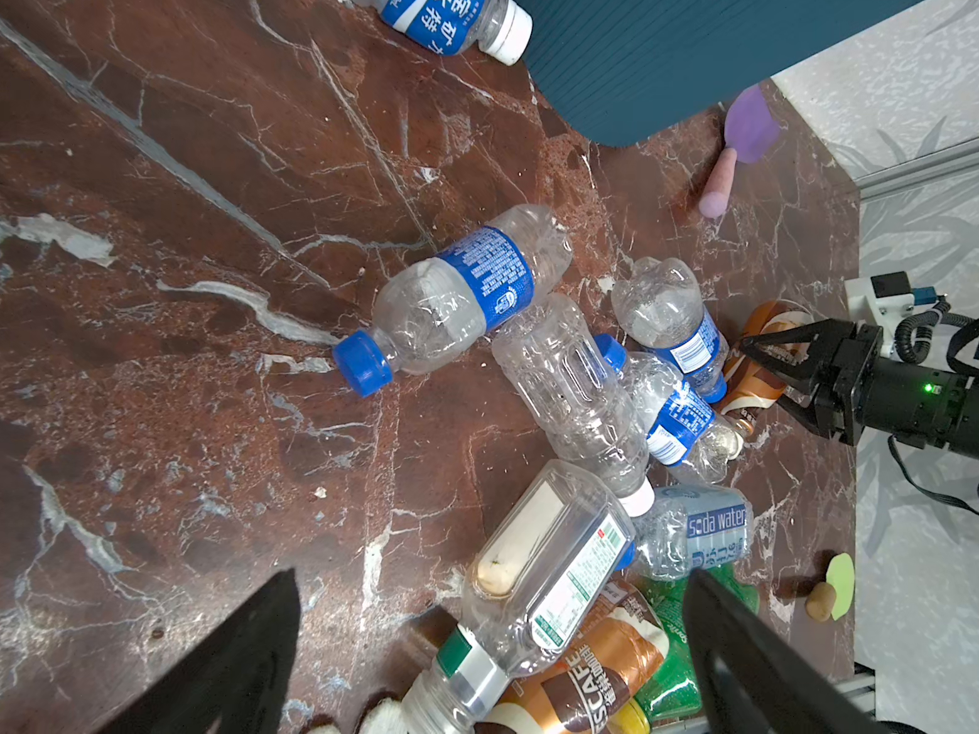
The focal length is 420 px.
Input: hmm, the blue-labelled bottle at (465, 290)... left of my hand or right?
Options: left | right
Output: left
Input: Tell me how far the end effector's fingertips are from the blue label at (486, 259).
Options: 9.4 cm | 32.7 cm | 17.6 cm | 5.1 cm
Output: 17.6 cm
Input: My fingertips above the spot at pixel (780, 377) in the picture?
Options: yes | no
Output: no
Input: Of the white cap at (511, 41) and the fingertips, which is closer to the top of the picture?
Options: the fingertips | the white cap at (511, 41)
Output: the white cap at (511, 41)
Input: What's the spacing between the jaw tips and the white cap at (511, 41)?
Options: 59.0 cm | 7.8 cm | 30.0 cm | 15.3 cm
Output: 30.0 cm
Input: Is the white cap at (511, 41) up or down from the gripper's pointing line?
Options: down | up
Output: up
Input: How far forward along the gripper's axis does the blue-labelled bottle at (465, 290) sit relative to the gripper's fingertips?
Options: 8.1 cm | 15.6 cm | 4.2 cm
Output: 15.6 cm
